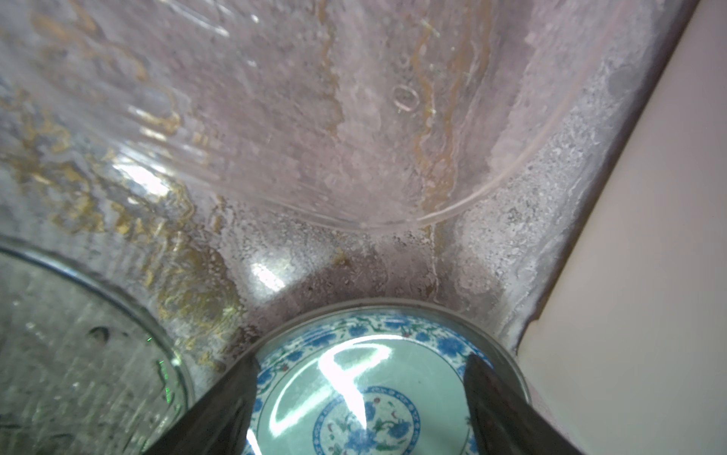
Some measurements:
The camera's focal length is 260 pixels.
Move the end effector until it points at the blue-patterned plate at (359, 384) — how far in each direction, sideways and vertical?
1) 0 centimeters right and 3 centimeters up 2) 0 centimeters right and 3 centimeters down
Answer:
2
